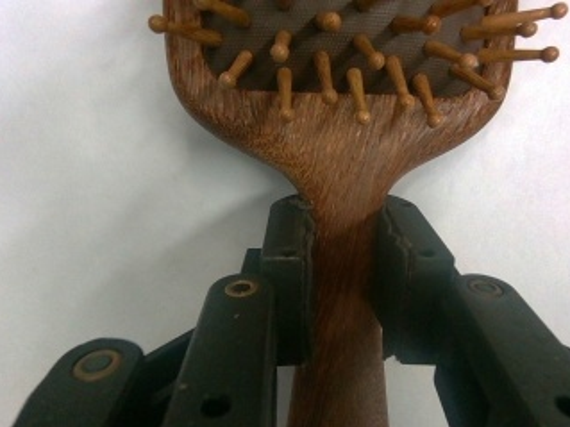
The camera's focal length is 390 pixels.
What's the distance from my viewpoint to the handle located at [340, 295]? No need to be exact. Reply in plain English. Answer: The camera is separated from the handle located at [340, 295] by 9 cm.
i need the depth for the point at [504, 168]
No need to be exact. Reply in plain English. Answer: The point at [504, 168] has a depth from the camera of 11 cm.
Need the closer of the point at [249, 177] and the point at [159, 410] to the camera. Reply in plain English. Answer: The nearer to the camera, of the point at [249, 177] and the point at [159, 410], is the point at [159, 410].
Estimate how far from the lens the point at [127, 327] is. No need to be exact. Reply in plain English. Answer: Relative to the camera, the point at [127, 327] sits at a depth of 11 cm.
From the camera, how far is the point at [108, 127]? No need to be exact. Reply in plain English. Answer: Looking through the camera, the point at [108, 127] is about 11 cm away.
